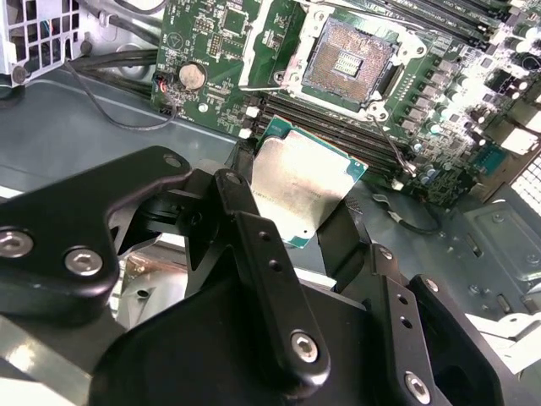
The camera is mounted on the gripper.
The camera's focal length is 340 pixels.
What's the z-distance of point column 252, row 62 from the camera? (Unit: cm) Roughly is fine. 26 cm
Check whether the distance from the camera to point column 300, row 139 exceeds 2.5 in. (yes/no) yes
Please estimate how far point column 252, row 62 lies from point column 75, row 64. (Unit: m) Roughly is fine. 0.14 m
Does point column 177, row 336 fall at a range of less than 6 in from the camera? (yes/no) yes
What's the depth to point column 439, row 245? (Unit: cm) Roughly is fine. 28 cm
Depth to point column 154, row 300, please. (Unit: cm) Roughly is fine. 40 cm
